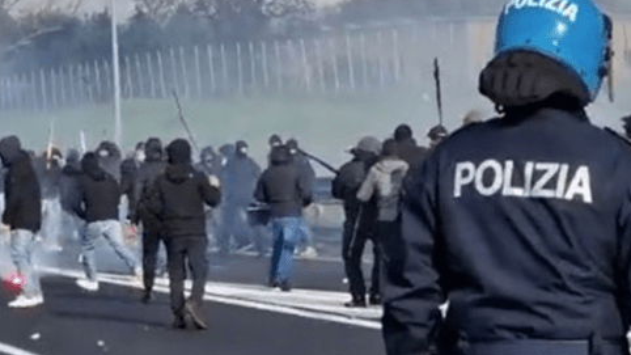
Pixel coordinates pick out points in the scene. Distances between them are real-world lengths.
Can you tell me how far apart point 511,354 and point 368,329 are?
12167 millimetres

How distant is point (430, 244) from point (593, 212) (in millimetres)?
362

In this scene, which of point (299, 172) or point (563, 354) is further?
point (299, 172)

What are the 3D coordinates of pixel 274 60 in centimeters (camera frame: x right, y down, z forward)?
(-91, -258, 4401)

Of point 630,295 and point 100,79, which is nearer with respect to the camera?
point 630,295

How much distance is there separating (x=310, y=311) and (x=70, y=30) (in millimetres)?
41022

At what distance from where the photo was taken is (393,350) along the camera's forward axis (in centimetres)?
428

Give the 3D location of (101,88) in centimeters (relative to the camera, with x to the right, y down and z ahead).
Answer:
(-530, -220, 4928)

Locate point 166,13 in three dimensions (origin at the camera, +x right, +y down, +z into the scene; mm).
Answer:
(-4014, -4421, 53757)

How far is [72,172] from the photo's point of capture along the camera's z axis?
977 inches

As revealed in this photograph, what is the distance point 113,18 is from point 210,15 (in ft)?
39.7

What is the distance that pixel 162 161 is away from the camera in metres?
21.2

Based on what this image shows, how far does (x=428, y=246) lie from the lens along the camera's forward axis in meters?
4.28

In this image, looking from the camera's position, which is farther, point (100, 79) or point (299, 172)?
point (100, 79)

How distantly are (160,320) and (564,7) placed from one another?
1370 cm

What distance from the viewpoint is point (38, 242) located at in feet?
99.3

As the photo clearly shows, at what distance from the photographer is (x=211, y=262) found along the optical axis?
2659 cm

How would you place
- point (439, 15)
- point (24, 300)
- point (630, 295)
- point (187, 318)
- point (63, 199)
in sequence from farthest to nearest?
1. point (439, 15)
2. point (63, 199)
3. point (24, 300)
4. point (187, 318)
5. point (630, 295)

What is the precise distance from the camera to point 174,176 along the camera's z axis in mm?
16956

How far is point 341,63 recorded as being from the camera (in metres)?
41.9

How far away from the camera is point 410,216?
4317 mm

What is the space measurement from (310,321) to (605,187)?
13045 millimetres

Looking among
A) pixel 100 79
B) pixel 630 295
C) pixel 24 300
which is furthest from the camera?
pixel 100 79
